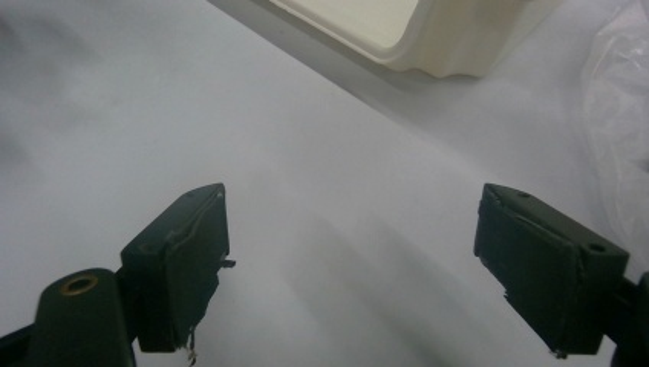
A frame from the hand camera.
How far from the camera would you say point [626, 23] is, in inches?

7.6 in

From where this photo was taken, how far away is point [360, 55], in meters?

0.191 m

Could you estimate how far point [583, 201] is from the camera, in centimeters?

14.1 cm

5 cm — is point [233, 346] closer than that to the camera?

no

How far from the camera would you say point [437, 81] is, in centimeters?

17.8 cm

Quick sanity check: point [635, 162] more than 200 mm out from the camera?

no

